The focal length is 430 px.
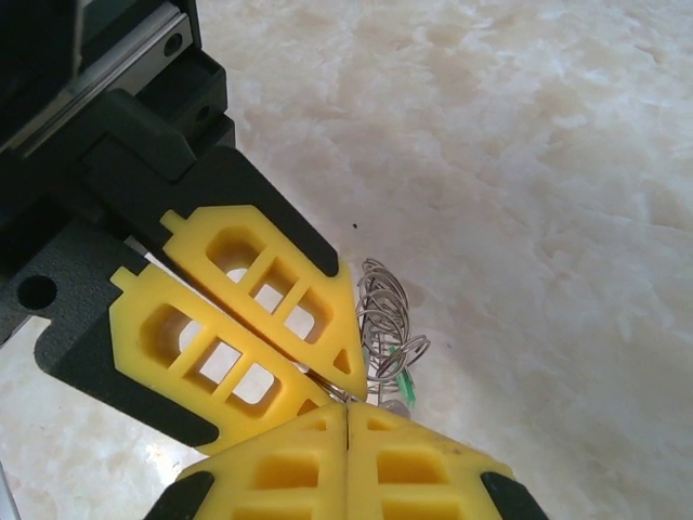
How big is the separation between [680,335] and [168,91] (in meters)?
0.303

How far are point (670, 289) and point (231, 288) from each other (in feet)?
0.966

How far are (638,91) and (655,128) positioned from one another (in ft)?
0.133

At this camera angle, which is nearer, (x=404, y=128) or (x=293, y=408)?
(x=293, y=408)

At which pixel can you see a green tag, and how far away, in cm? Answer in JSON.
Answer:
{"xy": [406, 386], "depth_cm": 26.7}

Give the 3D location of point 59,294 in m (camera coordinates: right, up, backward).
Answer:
(-0.053, -0.005, -0.078)

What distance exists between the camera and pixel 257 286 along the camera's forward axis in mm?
95

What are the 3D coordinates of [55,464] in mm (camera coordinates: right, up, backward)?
(-194, -133, -280)

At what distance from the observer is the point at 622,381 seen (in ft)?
0.823

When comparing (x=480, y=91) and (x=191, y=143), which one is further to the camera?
(x=480, y=91)

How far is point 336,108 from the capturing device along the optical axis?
391mm

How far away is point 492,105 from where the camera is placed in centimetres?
36.3

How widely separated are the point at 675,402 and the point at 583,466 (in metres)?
0.066

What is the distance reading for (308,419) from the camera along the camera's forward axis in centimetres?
8.2

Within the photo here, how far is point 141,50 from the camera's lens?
90 mm

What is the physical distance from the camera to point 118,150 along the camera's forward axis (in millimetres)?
80

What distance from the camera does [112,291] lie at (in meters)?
0.080

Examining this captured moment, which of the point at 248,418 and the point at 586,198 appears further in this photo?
the point at 586,198
